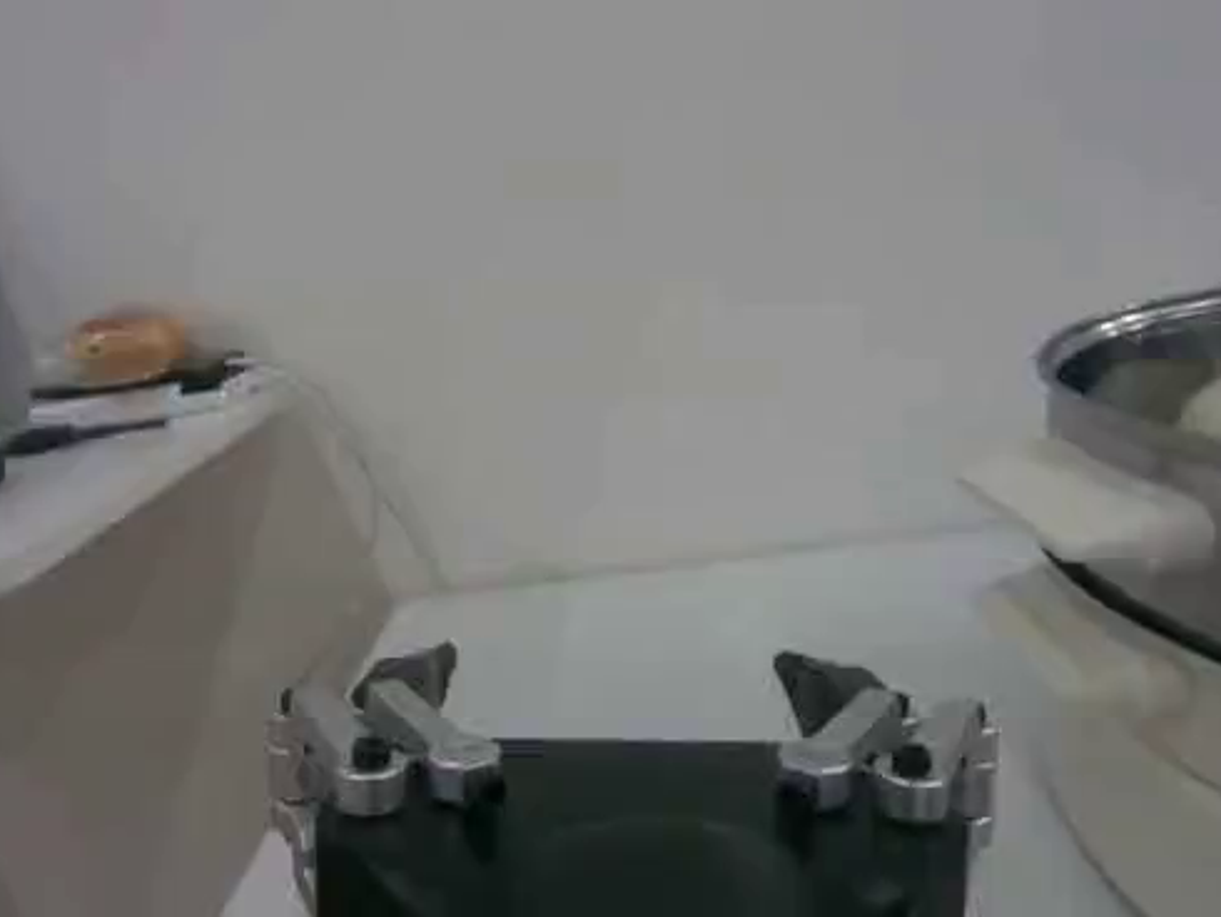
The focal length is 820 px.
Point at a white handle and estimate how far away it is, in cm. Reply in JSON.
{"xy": [1100, 514], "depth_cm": 26.7}
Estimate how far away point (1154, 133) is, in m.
0.57
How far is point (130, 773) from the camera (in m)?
0.85
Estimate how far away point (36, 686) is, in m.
0.83
